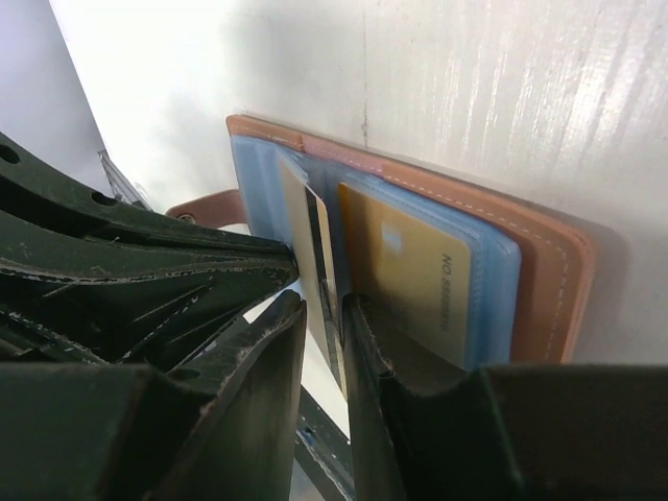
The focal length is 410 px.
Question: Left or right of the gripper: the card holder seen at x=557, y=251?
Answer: Right

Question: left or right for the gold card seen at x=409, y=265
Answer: Right

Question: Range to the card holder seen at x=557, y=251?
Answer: 83mm

